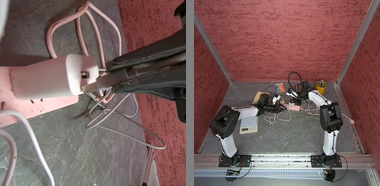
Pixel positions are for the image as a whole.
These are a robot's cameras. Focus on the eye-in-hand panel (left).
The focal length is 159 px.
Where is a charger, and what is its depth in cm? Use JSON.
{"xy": [49, 80], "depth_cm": 11.1}
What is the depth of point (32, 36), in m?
0.194
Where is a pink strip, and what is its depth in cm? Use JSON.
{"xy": [38, 106], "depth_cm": 15.6}
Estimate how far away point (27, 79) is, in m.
0.123
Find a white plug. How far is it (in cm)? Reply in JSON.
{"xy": [89, 87], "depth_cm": 11.2}
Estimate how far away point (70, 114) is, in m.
0.242
